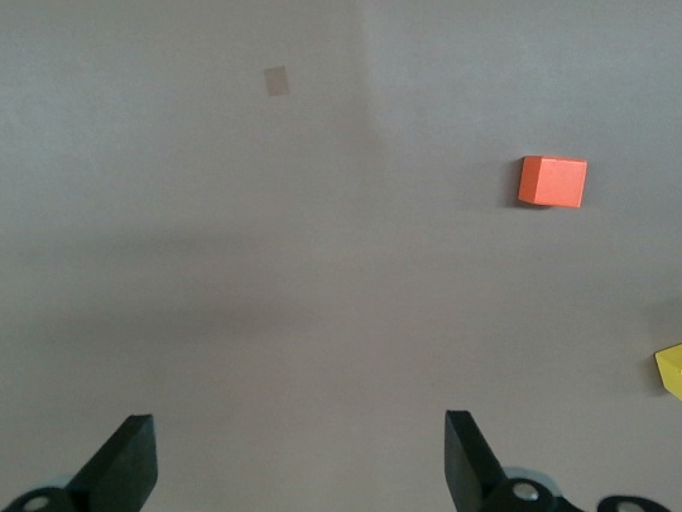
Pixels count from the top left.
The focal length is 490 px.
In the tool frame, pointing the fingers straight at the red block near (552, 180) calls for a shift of 9.2 inches to the right and 3.5 inches up.
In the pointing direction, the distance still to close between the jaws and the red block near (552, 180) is 13.6 inches.
